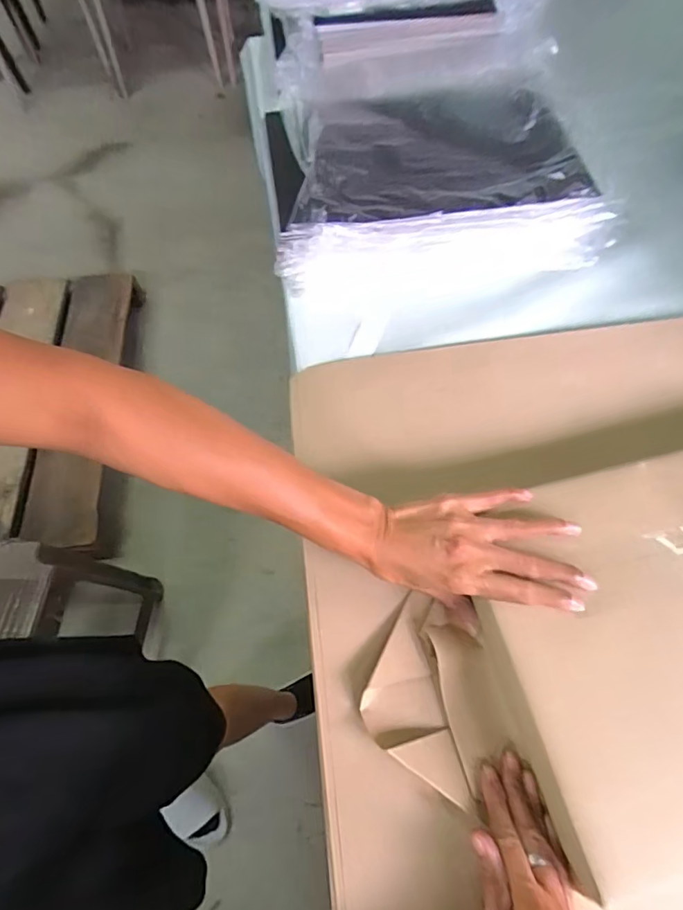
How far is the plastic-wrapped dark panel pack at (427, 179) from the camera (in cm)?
59.8
